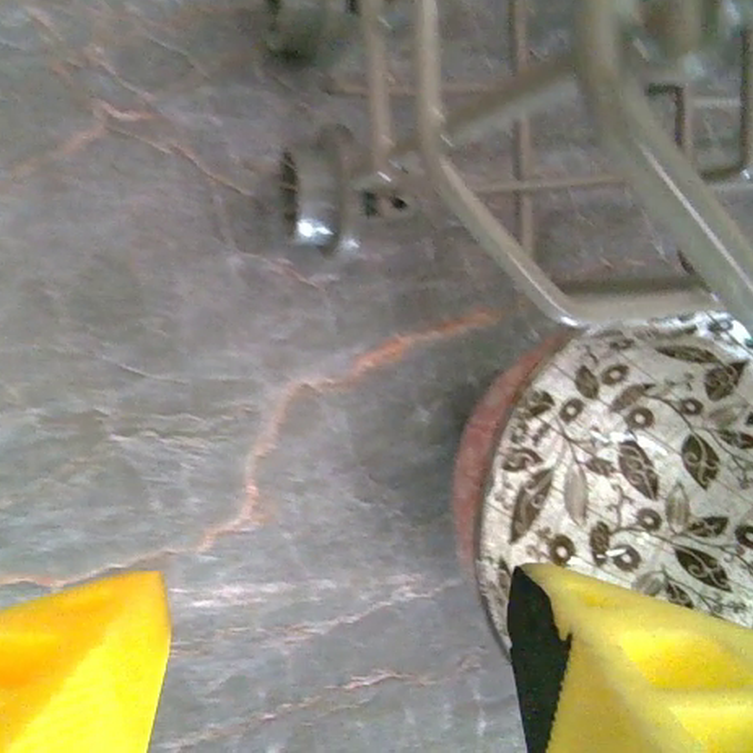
Prompt: Robot, is the leaf-patterned bowl at (646, 462) under 10 in from your finger tips? Yes or no?
Response: yes

